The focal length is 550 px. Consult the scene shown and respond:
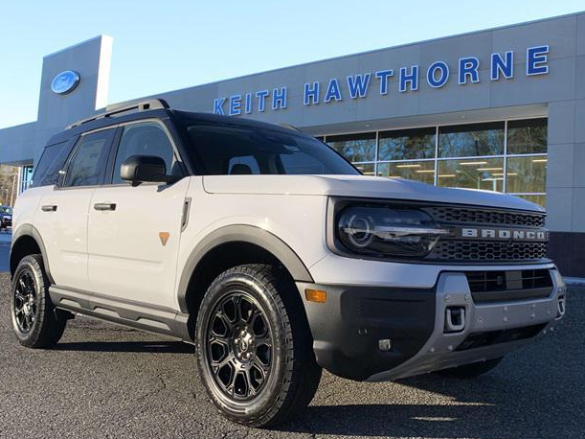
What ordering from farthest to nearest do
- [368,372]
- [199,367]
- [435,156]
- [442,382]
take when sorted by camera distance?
[435,156] > [442,382] > [199,367] > [368,372]

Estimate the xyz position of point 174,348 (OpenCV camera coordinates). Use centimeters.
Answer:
(-107, 117, 498)

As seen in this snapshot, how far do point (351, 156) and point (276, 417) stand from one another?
1711 cm

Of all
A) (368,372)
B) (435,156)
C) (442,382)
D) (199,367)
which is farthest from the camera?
(435,156)

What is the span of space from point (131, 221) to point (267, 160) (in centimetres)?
109

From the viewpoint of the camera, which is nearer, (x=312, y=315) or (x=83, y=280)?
(x=312, y=315)

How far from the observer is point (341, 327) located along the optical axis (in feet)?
8.63

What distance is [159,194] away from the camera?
3707 millimetres

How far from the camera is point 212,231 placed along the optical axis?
3264mm

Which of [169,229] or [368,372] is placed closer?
[368,372]

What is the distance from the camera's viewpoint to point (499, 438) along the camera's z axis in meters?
3.00

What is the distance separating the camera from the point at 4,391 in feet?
11.9

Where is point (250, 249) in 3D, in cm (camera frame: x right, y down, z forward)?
(-25, 18, 323)

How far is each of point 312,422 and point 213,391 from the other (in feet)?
1.97

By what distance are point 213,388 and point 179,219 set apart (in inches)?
42.1

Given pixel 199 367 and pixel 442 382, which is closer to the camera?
pixel 199 367

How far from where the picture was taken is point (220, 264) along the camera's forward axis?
3492mm

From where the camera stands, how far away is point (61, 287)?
4.57 meters

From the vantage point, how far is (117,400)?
3.47 metres

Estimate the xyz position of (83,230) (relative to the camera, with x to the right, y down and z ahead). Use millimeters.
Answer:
(-1639, 86, 4311)

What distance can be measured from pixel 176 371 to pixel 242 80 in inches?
693

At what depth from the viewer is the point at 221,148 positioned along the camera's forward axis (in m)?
3.97

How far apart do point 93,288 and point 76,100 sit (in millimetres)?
28047
